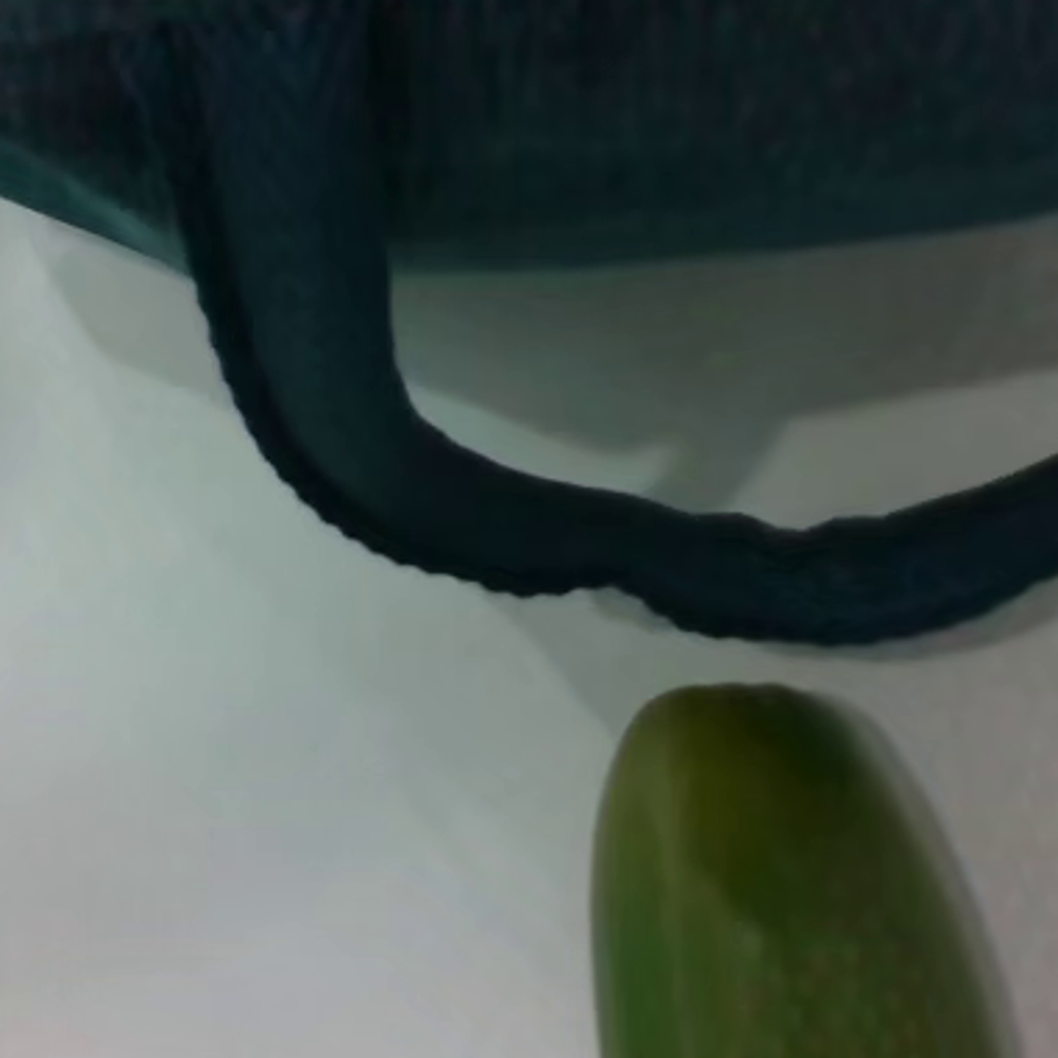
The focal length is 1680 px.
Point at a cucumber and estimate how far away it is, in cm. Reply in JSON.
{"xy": [806, 1034], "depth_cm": 18.8}
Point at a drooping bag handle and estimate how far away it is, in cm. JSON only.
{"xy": [953, 547], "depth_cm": 21.2}
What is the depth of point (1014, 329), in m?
0.246
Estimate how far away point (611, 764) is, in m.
0.242
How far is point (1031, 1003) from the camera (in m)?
0.215
